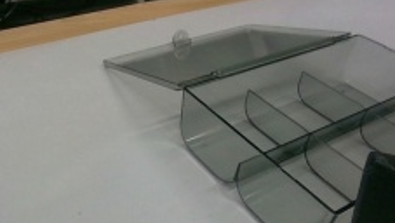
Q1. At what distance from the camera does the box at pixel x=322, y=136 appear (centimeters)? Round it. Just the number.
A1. 28

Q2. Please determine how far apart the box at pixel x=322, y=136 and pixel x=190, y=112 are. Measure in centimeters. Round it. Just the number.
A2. 9

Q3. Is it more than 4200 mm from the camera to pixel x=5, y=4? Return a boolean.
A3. false

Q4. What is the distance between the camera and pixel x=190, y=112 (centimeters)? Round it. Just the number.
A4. 26

